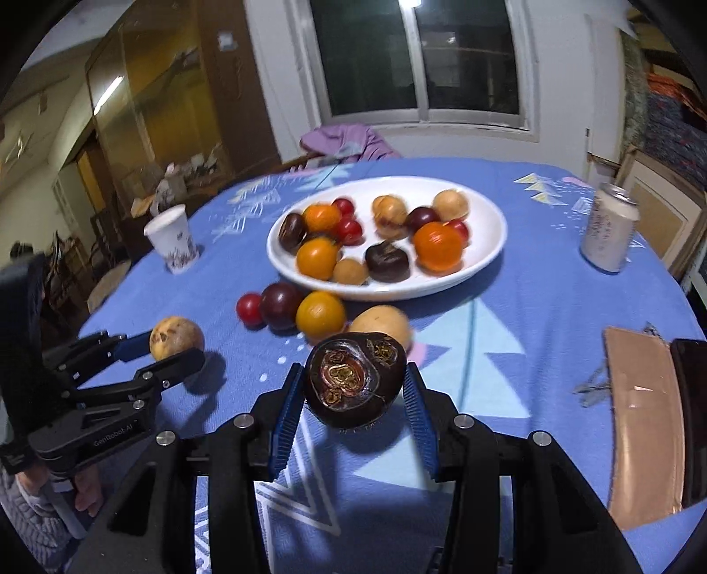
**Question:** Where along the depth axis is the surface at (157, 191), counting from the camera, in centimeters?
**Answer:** About 108.6 centimeters

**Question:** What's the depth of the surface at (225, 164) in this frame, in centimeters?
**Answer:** About 105.1 centimeters

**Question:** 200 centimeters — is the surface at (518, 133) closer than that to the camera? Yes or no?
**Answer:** Yes

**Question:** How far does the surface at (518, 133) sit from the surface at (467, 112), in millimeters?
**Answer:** About 276 millimeters

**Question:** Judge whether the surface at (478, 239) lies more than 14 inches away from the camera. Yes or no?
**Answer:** No

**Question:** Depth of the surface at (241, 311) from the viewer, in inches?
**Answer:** About 8.8 inches

